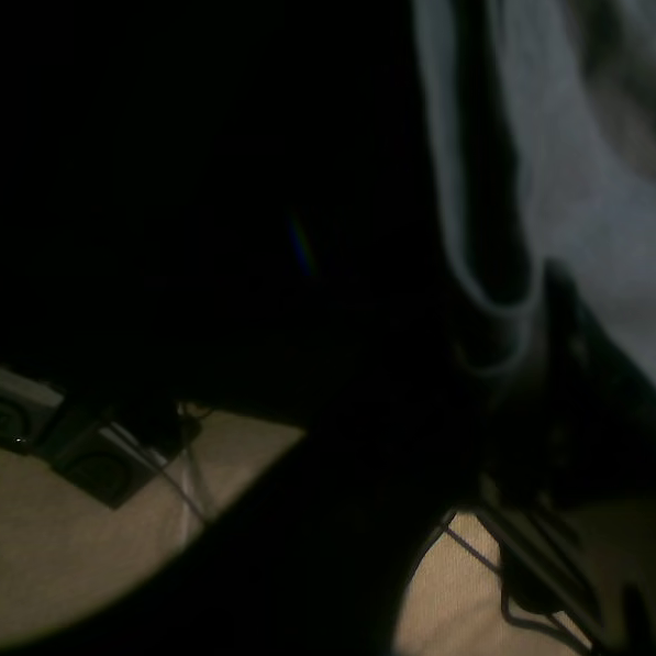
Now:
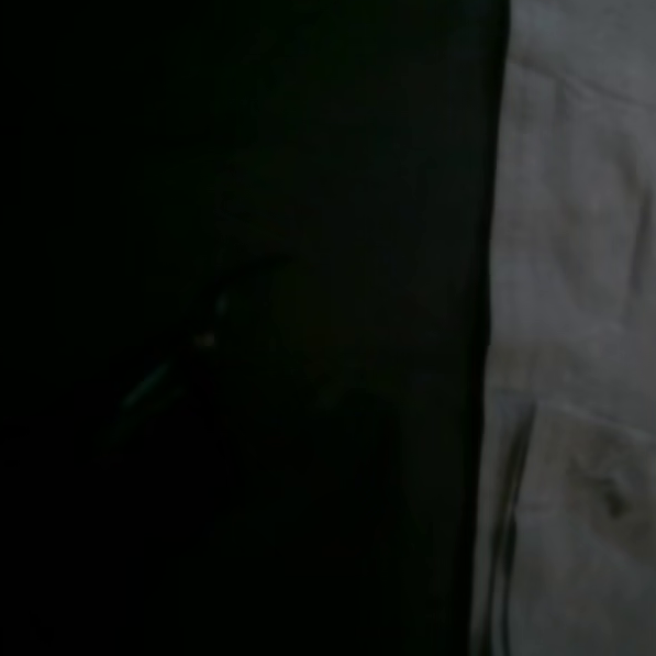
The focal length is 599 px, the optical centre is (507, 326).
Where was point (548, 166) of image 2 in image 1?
out of view
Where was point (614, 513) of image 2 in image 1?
[568, 50]
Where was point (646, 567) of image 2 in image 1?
[588, 160]
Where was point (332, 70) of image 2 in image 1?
out of view
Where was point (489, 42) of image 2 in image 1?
out of view
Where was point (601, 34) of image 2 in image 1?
out of view
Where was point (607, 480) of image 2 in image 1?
out of view
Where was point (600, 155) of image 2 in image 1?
out of view
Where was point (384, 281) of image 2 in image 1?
out of view
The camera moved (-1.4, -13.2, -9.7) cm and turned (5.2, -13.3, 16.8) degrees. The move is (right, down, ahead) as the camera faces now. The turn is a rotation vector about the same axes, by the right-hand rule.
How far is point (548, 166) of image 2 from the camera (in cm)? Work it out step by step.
Match in image 1: out of view, so can't triangulate
Depth ≈ 24.0 cm
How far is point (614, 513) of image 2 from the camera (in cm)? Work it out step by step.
Match in image 1: (568, 50)
Lens distortion: small
Without the rotation = (568, 50) rotated by (-5.2, 13.3, -16.8) degrees = (631, 79)
Shift in y = 79 − 513 = -434 px
Pixels from centre = 79 − 326 = -247 px
Depth = (focal length × move down − pixels from centre × move ahead) / shift = (599 × (-13.2) − (-247) × (-9.7)) / (-434) = (-7906.8 − 2395.9) / (-434) = -10302.7 / (-434) = 23.7 cm
